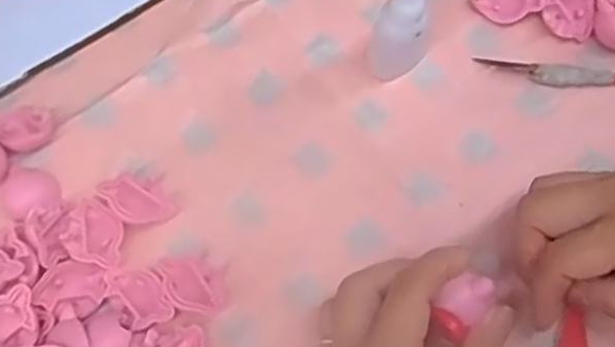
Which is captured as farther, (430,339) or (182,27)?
(182,27)

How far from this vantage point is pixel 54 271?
0.352 metres

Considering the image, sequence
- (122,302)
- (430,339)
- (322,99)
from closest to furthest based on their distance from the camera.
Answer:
(430,339), (122,302), (322,99)

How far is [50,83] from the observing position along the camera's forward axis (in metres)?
0.399

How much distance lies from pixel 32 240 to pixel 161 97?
0.328ft

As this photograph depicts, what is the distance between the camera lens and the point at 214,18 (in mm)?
410

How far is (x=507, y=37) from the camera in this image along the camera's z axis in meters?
0.400

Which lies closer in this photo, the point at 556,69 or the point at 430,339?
the point at 430,339

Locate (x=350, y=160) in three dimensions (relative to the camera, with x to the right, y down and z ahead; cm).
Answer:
(2.2, -0.7, 37.6)

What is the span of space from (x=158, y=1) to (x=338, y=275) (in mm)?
180

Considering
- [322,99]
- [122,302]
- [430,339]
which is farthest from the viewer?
[322,99]

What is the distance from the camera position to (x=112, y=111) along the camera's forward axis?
0.395 metres

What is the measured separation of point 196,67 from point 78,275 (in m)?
0.125

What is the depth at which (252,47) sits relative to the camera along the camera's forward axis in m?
0.402

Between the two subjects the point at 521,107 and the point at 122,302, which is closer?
the point at 122,302

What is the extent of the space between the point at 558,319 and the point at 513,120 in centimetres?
11.2

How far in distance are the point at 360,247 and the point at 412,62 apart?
0.359 feet

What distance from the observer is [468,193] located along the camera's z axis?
0.373m

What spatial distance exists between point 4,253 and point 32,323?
1.45 inches

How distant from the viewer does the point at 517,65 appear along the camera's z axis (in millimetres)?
393

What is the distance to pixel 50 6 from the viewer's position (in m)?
0.405

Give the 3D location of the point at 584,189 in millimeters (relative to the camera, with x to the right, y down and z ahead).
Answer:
(122, 7, 319)

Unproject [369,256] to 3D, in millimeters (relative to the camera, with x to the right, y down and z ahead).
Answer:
(30, 40, 356)
